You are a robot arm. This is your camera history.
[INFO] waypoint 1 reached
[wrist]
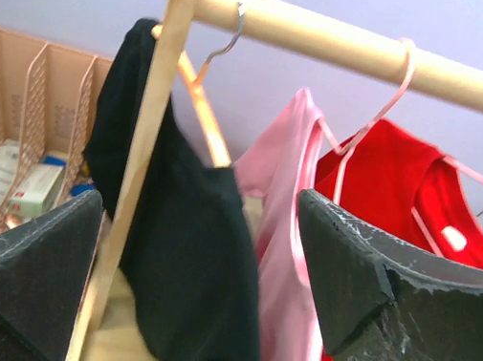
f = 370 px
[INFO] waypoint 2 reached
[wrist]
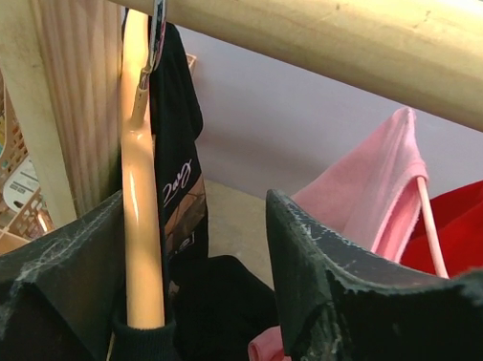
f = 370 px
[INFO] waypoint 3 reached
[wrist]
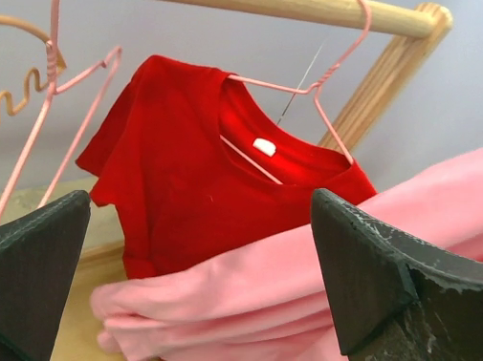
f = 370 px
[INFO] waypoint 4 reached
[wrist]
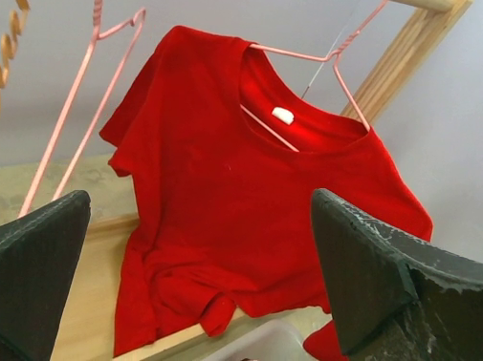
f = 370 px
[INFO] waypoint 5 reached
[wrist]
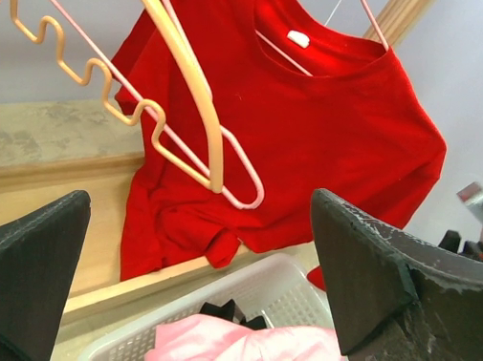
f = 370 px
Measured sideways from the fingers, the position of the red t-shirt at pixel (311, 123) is 12.6 cm right.
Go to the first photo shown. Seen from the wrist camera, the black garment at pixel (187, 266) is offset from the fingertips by 2.1 cm left.
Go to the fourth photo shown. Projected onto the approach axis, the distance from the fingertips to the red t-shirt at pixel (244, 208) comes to 20.7 cm.
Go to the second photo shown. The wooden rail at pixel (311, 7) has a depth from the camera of 8.0 cm.
